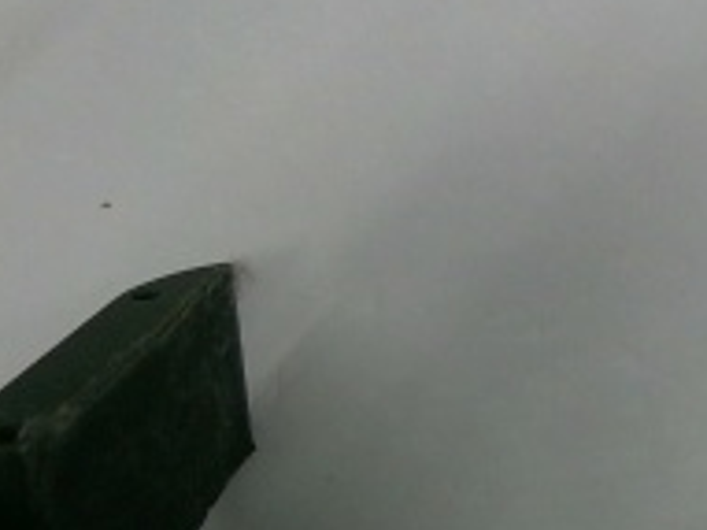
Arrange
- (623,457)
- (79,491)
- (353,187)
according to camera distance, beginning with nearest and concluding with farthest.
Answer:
(79,491), (623,457), (353,187)

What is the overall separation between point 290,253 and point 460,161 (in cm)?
2.7

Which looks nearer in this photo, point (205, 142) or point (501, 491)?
point (501, 491)

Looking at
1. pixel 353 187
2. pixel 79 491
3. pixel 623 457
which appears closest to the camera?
pixel 79 491

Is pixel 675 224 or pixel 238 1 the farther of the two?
pixel 238 1

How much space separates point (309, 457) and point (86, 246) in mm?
44

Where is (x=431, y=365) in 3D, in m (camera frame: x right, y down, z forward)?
(0.010, 0.013, 0.103)

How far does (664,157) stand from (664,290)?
0.067 ft

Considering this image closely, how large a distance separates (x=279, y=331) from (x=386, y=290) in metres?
0.015

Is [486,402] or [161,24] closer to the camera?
[486,402]

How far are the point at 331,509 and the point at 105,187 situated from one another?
0.186 ft

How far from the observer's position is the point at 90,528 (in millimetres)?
66

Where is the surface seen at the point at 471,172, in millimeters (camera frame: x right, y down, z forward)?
(17, -13, 113)

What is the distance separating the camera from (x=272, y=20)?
0.130m

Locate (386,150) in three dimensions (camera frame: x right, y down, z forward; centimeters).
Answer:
(0.5, -1.6, 11.7)

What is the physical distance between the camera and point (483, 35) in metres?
0.121

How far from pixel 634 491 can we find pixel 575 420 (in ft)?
0.036

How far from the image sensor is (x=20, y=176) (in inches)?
4.98

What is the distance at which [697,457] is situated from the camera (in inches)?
3.61

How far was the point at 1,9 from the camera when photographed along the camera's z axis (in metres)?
0.140

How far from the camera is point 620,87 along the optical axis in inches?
4.46

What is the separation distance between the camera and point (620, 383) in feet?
0.319

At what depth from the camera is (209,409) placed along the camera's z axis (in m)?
0.085
